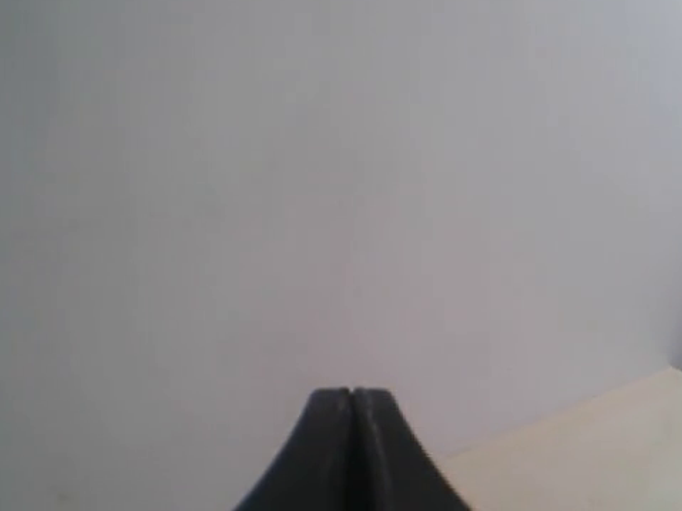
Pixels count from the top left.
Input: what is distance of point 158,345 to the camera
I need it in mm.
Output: 609 millimetres
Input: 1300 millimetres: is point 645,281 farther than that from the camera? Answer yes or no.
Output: no
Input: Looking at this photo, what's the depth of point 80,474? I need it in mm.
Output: 609 millimetres
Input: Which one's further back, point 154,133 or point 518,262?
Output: point 518,262
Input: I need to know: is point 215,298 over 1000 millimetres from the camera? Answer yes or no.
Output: no
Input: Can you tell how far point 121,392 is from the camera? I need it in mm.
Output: 605 millimetres
